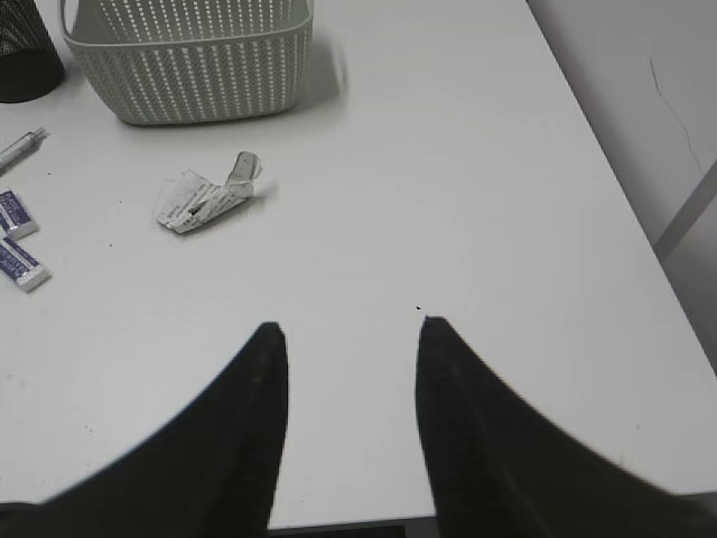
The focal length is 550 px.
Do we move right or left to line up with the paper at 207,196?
Left for the paper at 207,196.
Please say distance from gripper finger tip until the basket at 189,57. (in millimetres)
My estimate: 395 mm.
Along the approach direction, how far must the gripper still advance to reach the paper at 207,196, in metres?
That'd be 0.312 m.
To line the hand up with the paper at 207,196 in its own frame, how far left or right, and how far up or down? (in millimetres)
Shift 109 mm to the left and 68 mm down.
